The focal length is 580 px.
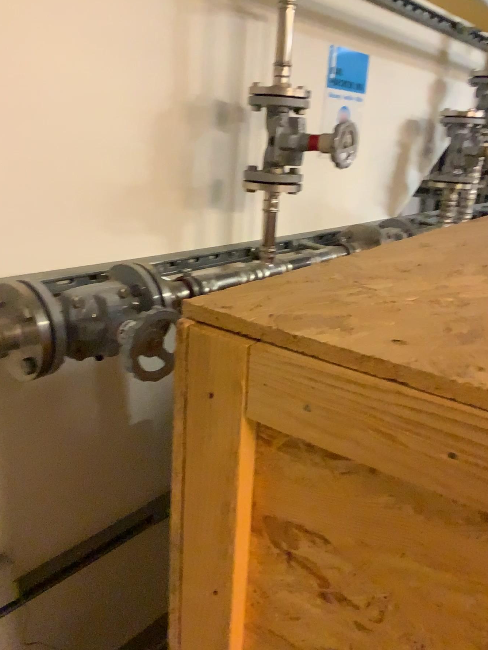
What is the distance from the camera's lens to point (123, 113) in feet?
3.94

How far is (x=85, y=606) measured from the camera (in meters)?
1.51

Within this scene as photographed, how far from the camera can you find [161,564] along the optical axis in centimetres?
172

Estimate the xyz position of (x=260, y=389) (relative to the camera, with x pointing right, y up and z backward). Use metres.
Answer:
(0.01, -0.05, -0.43)

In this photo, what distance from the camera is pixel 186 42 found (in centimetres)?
128

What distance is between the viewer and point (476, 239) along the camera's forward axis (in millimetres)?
821

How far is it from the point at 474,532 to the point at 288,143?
3.60ft

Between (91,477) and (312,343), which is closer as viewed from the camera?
(312,343)

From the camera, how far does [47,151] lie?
110 cm

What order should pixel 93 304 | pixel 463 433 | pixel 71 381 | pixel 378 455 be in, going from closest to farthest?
pixel 463 433 < pixel 378 455 < pixel 93 304 < pixel 71 381

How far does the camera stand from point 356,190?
202 cm

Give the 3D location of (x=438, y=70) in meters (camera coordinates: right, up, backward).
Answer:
(0.74, 0.98, -2.23)

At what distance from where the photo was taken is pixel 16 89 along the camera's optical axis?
1031mm

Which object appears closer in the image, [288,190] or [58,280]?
[58,280]

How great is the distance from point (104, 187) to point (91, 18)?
316mm

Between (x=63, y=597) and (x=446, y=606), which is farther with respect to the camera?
(x=63, y=597)

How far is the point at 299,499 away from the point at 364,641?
0.12 m

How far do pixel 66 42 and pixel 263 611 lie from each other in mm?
1016

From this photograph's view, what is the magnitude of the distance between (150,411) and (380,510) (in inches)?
44.4

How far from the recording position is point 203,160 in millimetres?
1410

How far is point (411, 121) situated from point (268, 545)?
6.63ft

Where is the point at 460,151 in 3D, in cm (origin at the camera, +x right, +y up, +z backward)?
(82, 66, -222)

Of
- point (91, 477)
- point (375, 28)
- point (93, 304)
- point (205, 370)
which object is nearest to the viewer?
point (205, 370)
